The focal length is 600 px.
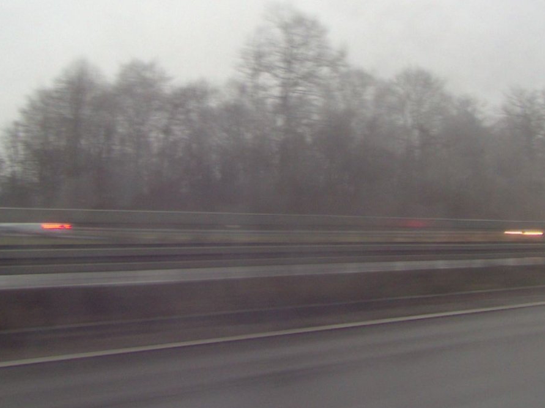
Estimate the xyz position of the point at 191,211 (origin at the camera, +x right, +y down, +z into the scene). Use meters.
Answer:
(-1.27, 0.10, 9.21)

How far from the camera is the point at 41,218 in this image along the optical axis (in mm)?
7874

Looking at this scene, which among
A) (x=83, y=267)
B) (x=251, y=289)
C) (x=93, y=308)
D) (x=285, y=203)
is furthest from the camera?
(x=285, y=203)

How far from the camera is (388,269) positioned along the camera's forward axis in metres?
13.3

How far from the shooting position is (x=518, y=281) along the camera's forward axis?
513 inches

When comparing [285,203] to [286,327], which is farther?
[285,203]

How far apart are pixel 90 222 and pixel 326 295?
388 cm

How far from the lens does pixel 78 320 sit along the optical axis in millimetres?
7170

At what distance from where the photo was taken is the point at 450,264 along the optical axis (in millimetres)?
12996

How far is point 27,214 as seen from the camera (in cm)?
768

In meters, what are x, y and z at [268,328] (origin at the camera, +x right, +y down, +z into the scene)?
(-0.06, 1.50, 7.58)

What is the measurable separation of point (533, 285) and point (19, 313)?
1059 centimetres

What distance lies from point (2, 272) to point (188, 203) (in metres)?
2.97

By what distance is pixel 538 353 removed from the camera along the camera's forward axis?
6.74m

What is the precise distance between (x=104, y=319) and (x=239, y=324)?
1.87 meters

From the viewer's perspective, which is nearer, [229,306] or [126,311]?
[126,311]

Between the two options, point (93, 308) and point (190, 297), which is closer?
point (93, 308)

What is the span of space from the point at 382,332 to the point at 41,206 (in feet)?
15.4

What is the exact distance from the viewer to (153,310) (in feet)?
25.4

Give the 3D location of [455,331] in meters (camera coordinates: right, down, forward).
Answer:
(2.37, 1.60, 8.12)

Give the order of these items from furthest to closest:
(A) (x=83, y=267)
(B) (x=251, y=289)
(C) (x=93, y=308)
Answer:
(B) (x=251, y=289) → (A) (x=83, y=267) → (C) (x=93, y=308)

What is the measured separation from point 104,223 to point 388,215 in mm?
5861

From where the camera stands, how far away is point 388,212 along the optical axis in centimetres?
1207
